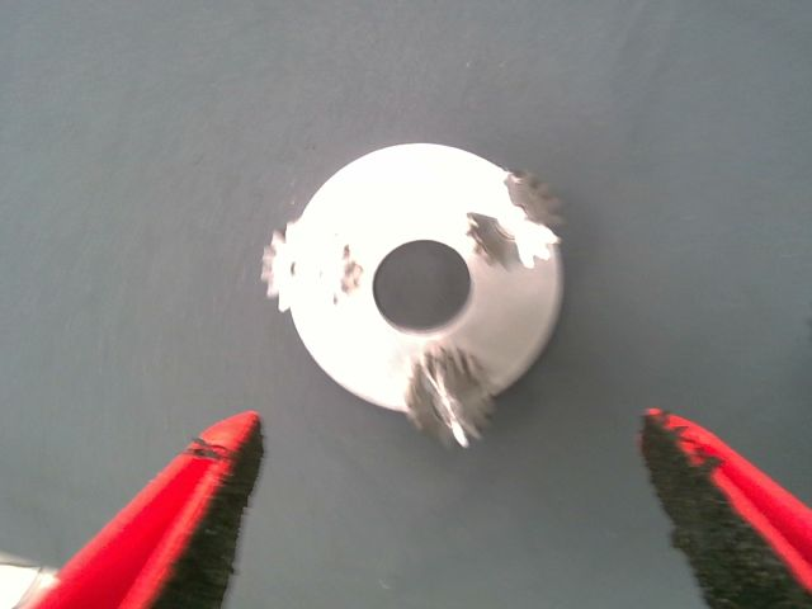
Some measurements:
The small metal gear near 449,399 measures 0.043 m across.
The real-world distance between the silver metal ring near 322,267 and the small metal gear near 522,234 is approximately 0.097 m.
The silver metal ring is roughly 0.142 m across.
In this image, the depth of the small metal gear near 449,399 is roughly 0.235 m.
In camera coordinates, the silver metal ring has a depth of 0.218 m.
